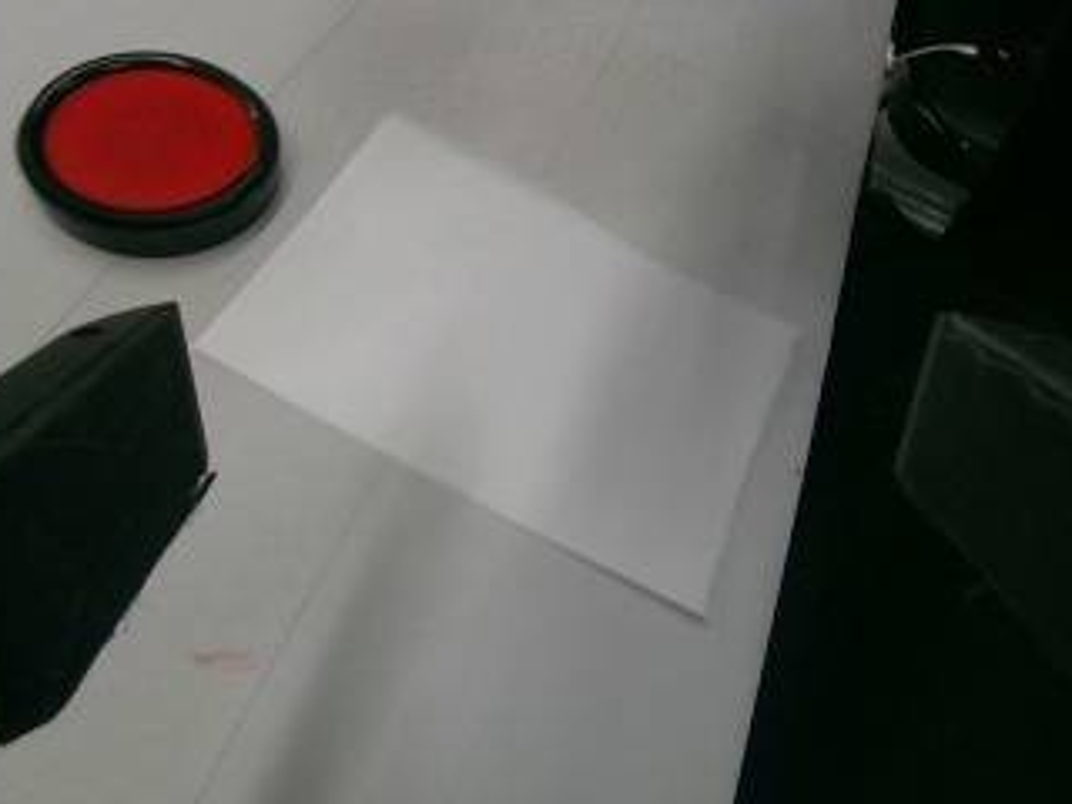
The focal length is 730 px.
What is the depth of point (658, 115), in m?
0.273
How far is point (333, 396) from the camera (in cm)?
19.3
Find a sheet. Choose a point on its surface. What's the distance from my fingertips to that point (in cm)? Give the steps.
Where the fingertips would meet: at (534, 370), depth ≈ 10.8 cm
Sheet: at (514, 386), depth ≈ 20.5 cm
Forward = object depth - fingertip depth = 20.5 - 10.8 = 9.7 cm
Right of the fingertips ≈ -0.2 cm
Down from the fingertips ≈ 0.0 cm
Straight-line distance = sqrt(forward^2 + right^2 + down^2) = sqrt(9.7^2 + (-0.2)^2 + 0.0^2) = 9.7 cm
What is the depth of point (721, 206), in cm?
25.7
